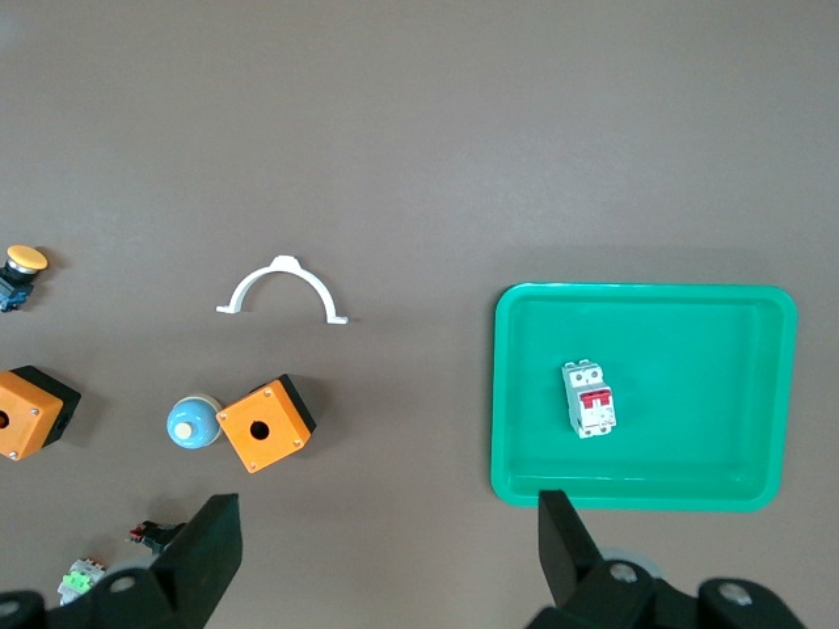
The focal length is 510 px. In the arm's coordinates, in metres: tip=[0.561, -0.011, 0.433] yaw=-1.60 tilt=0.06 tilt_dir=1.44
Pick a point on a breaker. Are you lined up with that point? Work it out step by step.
Breaker: pixel (590, 393)
Going straight down, the gripper lands at: (430, 326)
Gap right in the image ≈ 0.168 m
Gap up in the image ≈ -0.063 m
Image right, in the arm's axes = (cos(yaw), sin(yaw)) = (cos(-1.60), sin(-1.60)) = (-0.029, -1.000)
Image up, in the arm's axes = (-sin(yaw), cos(yaw)) = (1.000, -0.029)
Move = gap right * image right + gap up * image up = 0.168 * (-0.029, -1.000) + (-0.063) * (1.000, -0.029) = (-0.068, -0.166) m
Goal = tip + move = (0.561, -0.011) + (-0.068, -0.166) = (0.493, -0.177) m
Distance to move = sqrt((-0.068)^2 + (-0.166)^2) = 0.179 m
Lined up (within 0.02 m)? 0.179 >= 0.02, so no
